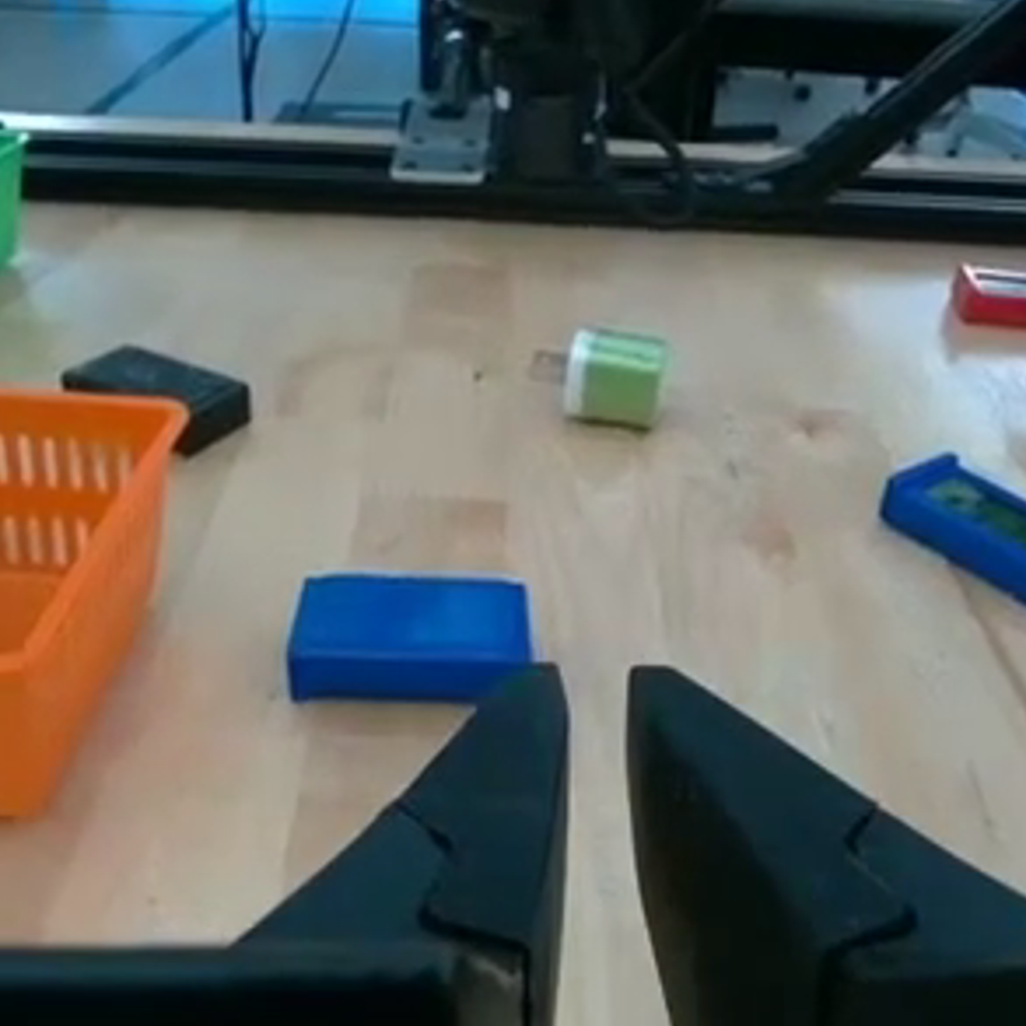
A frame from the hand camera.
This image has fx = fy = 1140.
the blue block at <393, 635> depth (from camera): 290 millimeters.
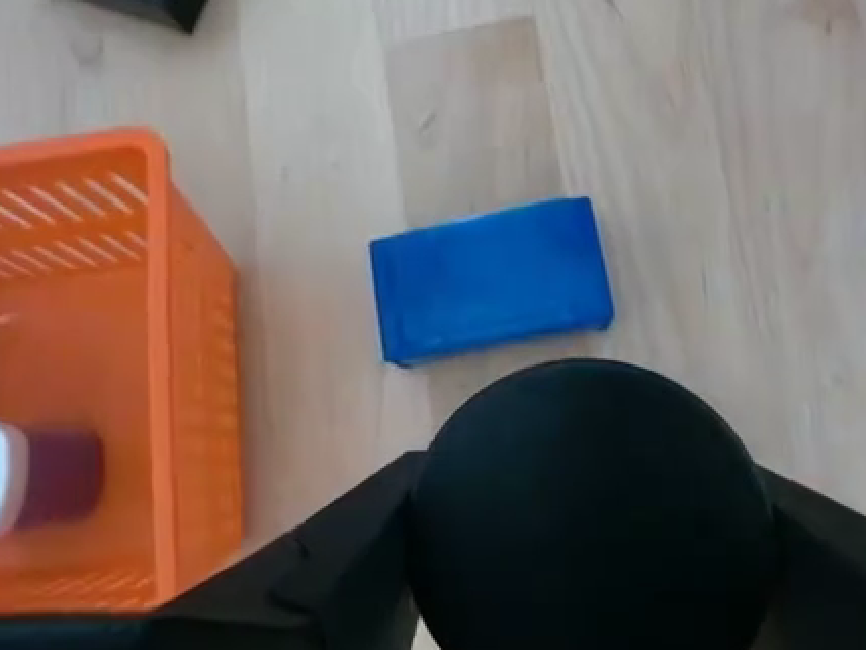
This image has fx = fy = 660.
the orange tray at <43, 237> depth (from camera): 175 millimeters.
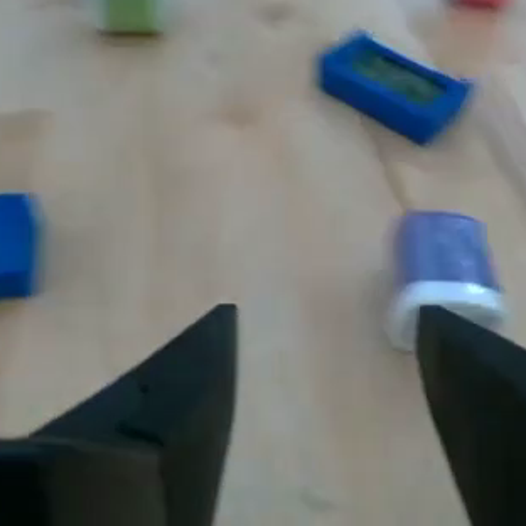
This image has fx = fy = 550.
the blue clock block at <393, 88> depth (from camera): 236 millimeters.
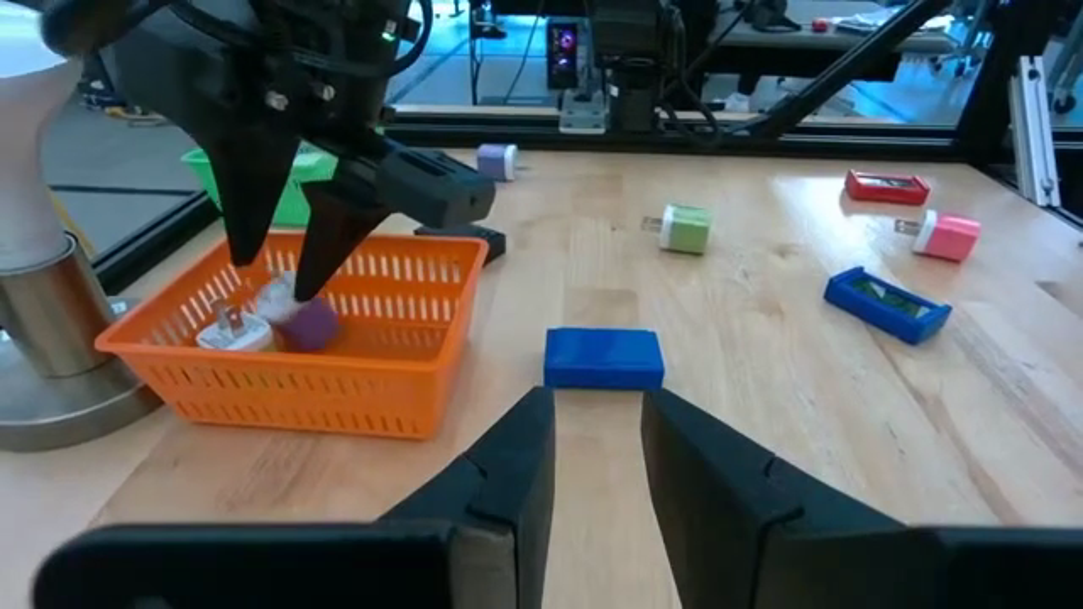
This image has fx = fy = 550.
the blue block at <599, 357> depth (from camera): 287 millimeters.
